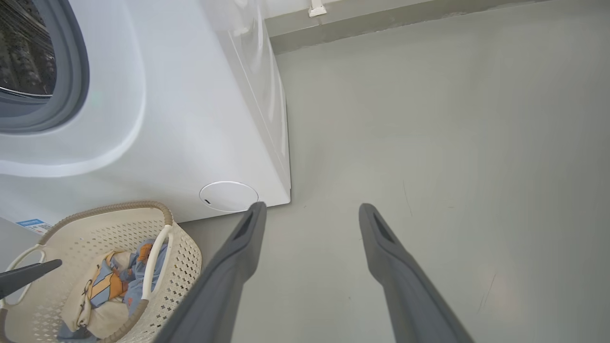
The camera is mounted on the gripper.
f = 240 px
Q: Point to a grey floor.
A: 429,143
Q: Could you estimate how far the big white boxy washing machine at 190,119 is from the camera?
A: about 30.1 cm
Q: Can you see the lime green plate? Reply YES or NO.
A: NO
